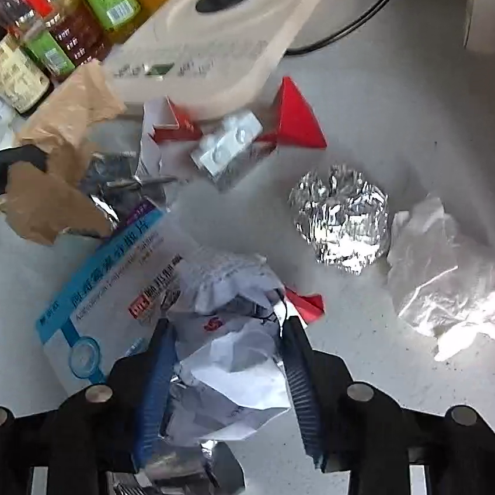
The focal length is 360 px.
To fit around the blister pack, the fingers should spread 2.9 cm.
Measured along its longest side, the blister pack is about 4.3 cm.
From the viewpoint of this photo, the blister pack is 19.6 cm away.
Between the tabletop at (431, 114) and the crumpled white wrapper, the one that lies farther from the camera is the tabletop.
